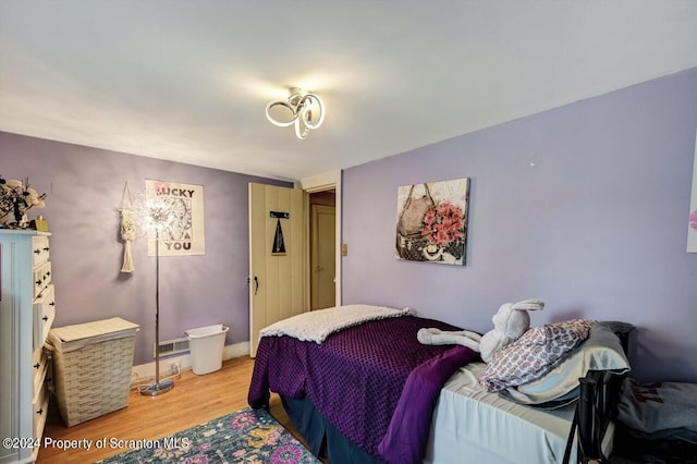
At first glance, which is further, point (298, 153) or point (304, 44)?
point (298, 153)

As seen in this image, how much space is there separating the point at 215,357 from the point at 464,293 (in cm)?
255

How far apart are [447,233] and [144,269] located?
2.85 metres

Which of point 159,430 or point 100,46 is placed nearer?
point 100,46

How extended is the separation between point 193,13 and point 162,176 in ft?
7.79

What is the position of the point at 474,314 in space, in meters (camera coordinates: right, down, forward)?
(0.94, 0.61, 2.26)

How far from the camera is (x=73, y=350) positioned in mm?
2203

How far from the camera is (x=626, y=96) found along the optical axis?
5.28ft

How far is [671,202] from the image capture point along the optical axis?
1486mm

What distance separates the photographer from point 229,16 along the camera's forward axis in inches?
43.2

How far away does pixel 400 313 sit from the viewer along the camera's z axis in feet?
8.52

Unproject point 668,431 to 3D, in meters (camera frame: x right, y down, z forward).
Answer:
(1.27, 0.79, 1.20)

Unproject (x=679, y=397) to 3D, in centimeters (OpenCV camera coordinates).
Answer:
(139, 69, 128)

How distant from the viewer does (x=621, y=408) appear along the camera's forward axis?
1314 mm

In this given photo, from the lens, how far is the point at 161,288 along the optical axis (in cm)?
306

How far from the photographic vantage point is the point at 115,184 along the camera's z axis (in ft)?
9.14

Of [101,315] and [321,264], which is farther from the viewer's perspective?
[321,264]

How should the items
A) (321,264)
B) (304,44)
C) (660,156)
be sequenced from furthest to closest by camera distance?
(321,264) → (660,156) → (304,44)

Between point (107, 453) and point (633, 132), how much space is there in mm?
3605

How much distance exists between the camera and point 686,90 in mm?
1446

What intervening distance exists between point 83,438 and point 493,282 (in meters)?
3.03

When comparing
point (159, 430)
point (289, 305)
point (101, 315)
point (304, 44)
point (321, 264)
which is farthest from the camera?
point (321, 264)

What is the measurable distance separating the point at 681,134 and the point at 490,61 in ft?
3.33
